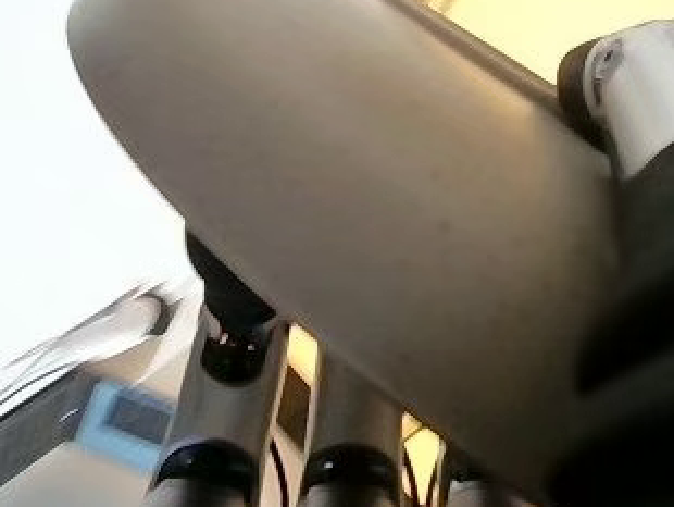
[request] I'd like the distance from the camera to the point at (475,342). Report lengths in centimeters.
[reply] about 8 cm
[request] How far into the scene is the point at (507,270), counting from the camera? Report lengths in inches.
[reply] about 3 in
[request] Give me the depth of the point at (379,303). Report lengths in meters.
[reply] about 0.08 m
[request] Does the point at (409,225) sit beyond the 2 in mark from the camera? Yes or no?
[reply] yes
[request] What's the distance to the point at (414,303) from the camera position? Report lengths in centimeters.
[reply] about 8 cm
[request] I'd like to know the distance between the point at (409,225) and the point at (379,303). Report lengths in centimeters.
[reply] about 1 cm
